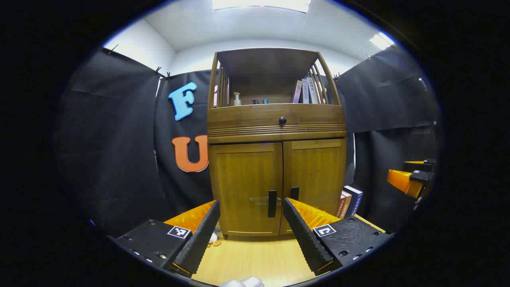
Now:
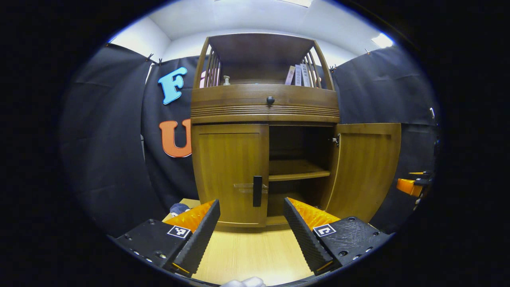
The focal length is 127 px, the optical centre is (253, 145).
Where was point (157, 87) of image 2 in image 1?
[167, 102]
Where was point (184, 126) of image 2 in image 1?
[197, 142]
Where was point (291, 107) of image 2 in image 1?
[301, 126]
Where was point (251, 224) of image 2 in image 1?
[265, 233]
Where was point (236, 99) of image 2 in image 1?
[250, 120]
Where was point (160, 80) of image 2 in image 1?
[170, 95]
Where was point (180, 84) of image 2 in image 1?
[190, 100]
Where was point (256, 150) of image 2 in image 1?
[270, 167]
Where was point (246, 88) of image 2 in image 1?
[259, 108]
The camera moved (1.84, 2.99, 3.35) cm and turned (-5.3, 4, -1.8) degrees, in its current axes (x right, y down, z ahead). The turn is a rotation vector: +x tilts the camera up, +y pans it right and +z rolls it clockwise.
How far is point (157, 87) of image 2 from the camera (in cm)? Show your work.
In image 1: (167, 102)
Lens distortion: too large to triangulate
Estimated depth ~ 68.2 cm
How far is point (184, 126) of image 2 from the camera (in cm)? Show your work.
In image 1: (197, 142)
Lens distortion: too large to triangulate
Estimated depth ~ 77.8 cm
